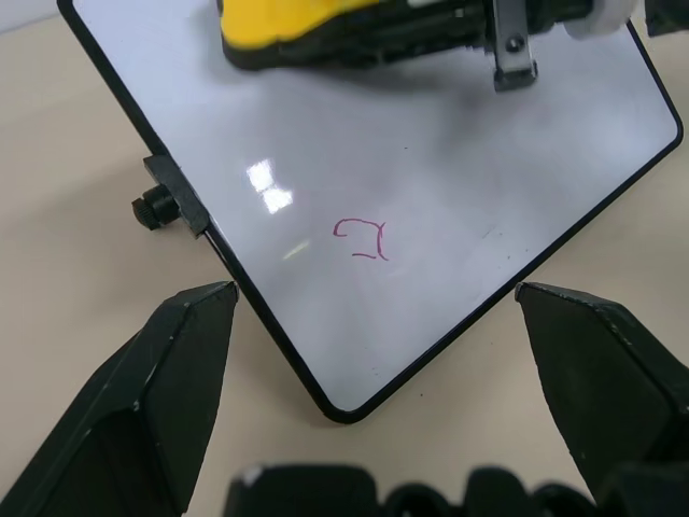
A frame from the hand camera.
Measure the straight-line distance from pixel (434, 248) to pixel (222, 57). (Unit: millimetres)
120 millimetres
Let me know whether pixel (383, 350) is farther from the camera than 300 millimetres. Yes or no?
No
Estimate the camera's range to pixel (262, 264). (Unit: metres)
0.168 metres
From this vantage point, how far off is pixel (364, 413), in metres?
0.175 metres
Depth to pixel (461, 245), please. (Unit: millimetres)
196 millimetres
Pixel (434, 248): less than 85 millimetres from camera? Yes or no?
No
